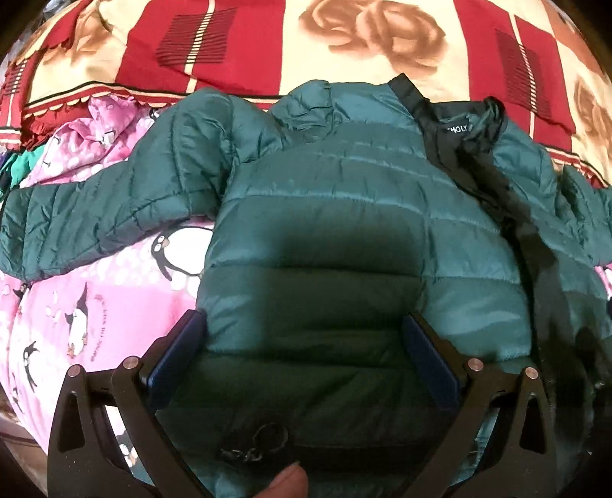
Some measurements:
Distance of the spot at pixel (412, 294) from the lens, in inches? 4.0 inches
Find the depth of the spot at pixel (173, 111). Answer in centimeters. 16.0 centimeters
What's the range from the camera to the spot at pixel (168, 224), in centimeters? 16.1 centimeters
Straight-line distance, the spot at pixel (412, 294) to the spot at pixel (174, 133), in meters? 0.193 meters
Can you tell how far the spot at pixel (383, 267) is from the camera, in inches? 4.4 inches
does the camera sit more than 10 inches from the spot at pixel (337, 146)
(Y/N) N
